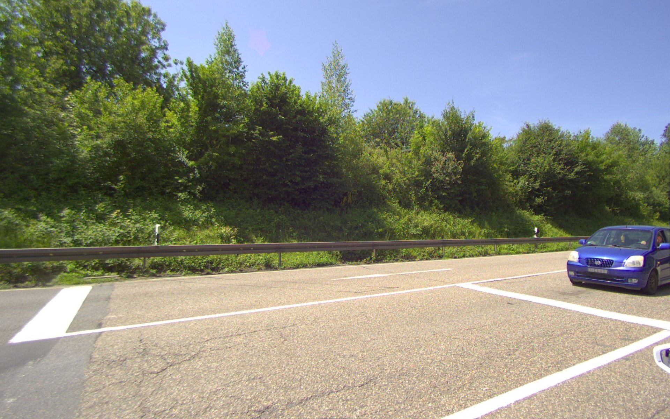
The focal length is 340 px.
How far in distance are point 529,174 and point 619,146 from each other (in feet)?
49.4

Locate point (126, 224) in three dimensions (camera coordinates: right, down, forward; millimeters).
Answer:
(-6638, 377, 10818)

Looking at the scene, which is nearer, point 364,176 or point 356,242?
point 356,242

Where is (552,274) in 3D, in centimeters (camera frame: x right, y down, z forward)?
(608, 169, 969)

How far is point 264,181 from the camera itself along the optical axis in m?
15.9

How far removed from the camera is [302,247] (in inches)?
467

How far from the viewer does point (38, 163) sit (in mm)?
12097

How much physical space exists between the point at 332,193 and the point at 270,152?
358cm

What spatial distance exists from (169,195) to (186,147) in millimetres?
1990

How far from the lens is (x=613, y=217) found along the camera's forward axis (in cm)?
3356

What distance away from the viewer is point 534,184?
26.2m

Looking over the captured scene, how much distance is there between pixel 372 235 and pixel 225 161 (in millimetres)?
7014

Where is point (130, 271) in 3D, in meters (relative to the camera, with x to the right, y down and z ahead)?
(-6.01, 1.66, 9.98)

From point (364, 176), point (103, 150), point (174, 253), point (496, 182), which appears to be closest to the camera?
point (174, 253)

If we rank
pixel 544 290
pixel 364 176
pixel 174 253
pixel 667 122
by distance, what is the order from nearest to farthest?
1. pixel 544 290
2. pixel 174 253
3. pixel 364 176
4. pixel 667 122

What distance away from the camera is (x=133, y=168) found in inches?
518

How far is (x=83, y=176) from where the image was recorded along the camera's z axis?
476 inches

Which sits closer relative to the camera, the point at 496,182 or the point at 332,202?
the point at 332,202

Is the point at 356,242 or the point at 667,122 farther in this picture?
the point at 667,122

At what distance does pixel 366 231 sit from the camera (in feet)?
51.3

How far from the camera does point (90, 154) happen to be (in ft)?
40.0

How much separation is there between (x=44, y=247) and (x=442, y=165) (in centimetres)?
1898

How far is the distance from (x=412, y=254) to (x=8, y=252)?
1363 cm
